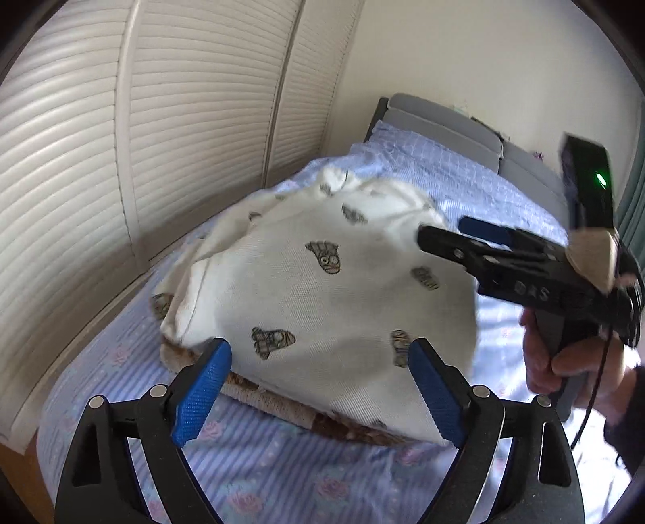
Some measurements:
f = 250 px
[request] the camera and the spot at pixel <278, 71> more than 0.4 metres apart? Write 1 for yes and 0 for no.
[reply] 1
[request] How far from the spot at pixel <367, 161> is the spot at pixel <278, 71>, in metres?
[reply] 0.807 metres
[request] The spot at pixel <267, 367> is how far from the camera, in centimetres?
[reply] 10.4 centimetres
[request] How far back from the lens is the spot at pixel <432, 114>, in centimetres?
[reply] 133.1 centimetres
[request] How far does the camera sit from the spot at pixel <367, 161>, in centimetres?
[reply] 68.2 centimetres
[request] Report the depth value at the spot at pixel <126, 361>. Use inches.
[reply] 5.7 inches
